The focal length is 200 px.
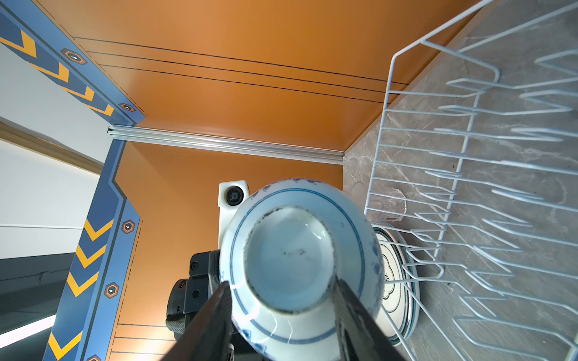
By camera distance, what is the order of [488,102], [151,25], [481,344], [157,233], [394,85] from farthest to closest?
[157,233], [394,85], [151,25], [488,102], [481,344]

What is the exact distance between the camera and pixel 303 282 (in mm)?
101

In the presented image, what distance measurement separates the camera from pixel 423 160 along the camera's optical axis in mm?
380

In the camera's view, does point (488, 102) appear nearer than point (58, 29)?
Yes

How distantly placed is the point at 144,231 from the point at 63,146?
1.596 metres

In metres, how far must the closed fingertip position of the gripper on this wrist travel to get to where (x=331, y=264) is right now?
0.027

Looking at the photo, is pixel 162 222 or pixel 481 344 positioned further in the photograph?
pixel 162 222

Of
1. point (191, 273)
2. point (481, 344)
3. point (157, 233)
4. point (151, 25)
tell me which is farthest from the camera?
point (157, 233)

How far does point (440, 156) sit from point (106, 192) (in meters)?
1.025

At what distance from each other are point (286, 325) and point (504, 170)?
31.4cm

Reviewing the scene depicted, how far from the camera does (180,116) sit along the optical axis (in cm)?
70.6

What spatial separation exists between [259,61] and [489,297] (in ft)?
1.733

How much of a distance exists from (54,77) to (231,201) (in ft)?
2.349

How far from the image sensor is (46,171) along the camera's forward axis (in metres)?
1.544

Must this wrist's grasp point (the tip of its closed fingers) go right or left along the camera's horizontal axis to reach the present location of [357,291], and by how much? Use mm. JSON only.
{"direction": "right", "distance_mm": 40}

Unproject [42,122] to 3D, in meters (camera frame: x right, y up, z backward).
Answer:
(-1.718, 0.356, -1.455)

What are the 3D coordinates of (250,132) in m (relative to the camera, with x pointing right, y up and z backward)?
(-0.119, 0.152, -0.767)

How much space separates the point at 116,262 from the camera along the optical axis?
0.711 meters

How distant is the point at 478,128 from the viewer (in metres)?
0.283

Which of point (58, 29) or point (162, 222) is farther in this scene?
point (162, 222)

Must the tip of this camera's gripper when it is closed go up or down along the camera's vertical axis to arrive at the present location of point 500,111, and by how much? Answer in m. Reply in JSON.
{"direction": "up", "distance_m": 0.120}

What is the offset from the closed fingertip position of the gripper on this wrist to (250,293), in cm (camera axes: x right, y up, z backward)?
(-1.5, -0.8, -1.3)

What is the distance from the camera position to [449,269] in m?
0.304

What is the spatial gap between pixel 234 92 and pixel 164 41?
184 mm

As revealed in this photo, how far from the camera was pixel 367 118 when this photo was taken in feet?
2.031

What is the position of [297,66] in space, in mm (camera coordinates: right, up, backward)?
(37, 232, -462)

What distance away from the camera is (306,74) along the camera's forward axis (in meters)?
0.483
